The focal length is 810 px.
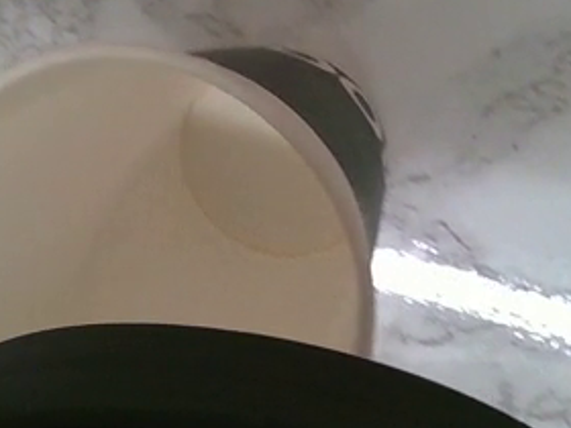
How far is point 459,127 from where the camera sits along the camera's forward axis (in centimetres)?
22.7

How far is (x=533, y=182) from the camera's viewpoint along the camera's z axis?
22.6 centimetres

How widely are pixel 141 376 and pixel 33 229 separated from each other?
10.7cm

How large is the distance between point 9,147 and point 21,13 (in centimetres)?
11.2

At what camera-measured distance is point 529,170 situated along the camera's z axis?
0.225m

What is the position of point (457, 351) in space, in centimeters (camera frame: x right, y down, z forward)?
(5.3, 4.2, 24.7)

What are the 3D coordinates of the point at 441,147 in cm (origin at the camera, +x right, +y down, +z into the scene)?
(4.4, -1.9, 23.0)

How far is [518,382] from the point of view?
24.5 centimetres

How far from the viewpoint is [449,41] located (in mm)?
221

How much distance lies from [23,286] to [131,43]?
3.94 inches

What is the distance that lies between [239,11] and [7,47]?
0.260ft

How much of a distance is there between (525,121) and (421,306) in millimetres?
64

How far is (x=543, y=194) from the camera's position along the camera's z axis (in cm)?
22.6

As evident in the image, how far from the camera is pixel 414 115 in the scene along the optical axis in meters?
0.229

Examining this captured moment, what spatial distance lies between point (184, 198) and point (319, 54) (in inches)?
2.34

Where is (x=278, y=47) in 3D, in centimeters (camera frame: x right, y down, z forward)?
(-0.2, -4.8, 23.3)

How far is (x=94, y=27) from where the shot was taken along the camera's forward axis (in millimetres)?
246

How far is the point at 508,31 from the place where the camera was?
21.6 centimetres

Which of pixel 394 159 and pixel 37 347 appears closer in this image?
pixel 37 347
